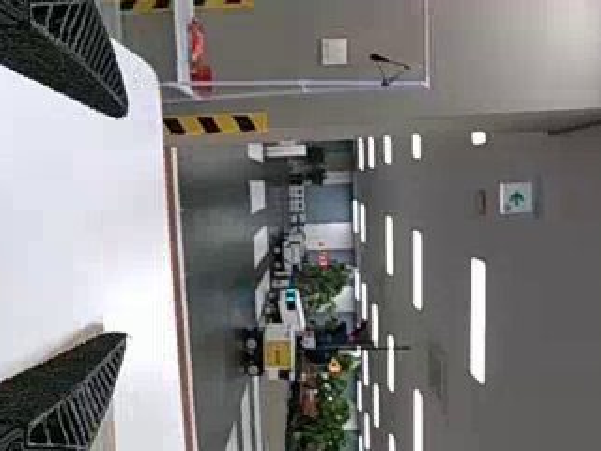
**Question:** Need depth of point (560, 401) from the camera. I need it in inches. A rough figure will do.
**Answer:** 114 in

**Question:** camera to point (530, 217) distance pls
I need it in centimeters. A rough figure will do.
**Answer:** 317 cm

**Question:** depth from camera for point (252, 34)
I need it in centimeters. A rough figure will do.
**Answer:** 206 cm

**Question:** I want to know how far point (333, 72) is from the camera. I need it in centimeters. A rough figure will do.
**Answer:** 206 cm

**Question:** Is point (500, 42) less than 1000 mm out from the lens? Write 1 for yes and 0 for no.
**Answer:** 0

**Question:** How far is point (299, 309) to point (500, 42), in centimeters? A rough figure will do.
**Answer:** 634 cm

